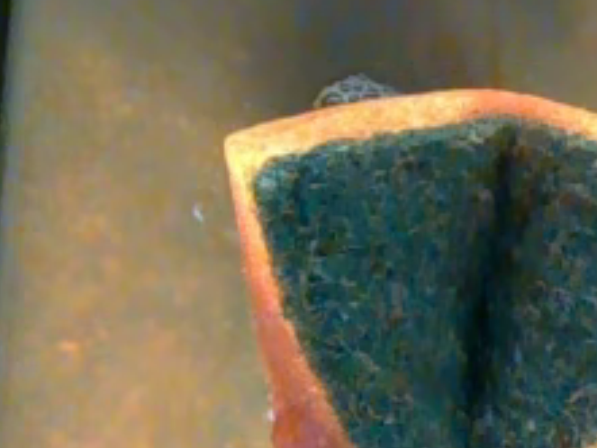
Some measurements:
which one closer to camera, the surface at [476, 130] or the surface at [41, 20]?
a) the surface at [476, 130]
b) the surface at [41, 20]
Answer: a)
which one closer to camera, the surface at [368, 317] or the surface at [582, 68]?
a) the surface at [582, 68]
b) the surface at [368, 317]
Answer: b)
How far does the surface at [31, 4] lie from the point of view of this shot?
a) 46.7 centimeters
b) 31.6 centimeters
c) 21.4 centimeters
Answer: c)
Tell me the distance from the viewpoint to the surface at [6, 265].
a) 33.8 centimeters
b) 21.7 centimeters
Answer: b)
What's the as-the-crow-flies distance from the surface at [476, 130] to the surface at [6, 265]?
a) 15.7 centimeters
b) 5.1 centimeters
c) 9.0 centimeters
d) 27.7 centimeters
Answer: a)
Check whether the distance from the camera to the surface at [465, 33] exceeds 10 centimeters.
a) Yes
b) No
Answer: a)
